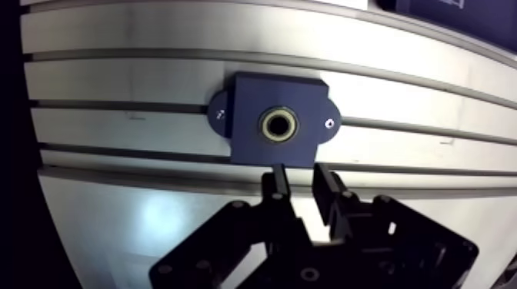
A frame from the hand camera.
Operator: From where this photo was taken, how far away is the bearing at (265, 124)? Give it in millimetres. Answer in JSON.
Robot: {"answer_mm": 238}
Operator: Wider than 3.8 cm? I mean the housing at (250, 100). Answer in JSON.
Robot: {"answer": true}
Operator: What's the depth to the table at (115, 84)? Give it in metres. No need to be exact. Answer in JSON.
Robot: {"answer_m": 0.25}
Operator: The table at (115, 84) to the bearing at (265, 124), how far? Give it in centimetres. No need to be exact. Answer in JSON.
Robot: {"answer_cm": 14}
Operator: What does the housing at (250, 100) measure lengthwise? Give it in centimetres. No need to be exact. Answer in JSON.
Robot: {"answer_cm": 12}
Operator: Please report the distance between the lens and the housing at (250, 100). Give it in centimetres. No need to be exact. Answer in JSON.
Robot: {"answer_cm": 23}
